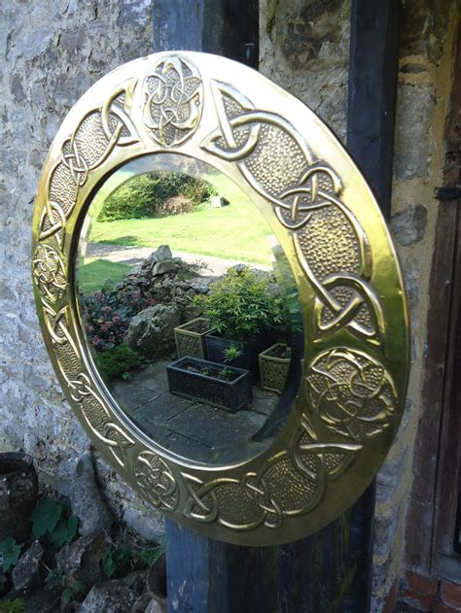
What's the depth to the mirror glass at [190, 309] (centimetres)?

About 92 centimetres from the camera.

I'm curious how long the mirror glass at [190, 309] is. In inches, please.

It's 14 inches long.

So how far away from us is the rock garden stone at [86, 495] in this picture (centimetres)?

212 centimetres, roughly.

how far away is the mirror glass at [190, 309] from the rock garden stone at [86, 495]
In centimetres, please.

134 centimetres

